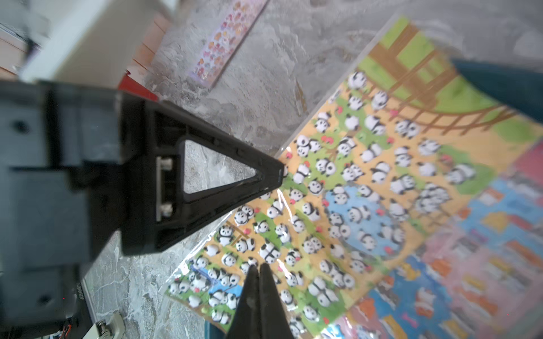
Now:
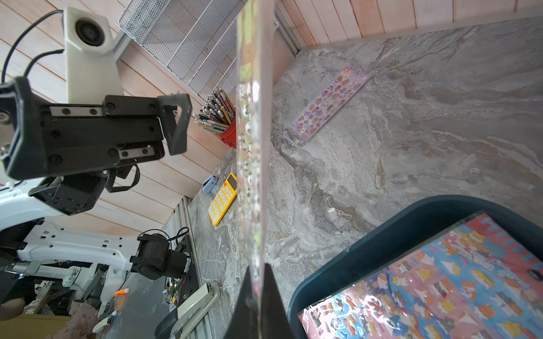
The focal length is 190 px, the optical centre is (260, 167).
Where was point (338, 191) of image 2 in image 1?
[256, 135]
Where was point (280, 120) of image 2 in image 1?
[177, 72]
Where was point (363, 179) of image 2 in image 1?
[283, 110]
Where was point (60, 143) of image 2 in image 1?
moved
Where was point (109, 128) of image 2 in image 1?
moved
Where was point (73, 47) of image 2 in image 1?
moved
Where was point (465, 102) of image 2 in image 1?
out of view
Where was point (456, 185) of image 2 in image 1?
hidden
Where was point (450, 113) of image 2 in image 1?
[359, 10]
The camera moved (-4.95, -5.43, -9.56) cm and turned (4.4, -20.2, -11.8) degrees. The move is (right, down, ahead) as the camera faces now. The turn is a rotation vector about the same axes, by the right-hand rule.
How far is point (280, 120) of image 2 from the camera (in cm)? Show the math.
In image 1: (177, 72)
Lens distortion: small, but non-square pixels can throw off triangulation
Depth by eye ~ 58.5 cm
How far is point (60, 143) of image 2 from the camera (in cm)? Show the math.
In image 1: it moved, so can't triangulate
Depth by eye ~ 14.9 cm
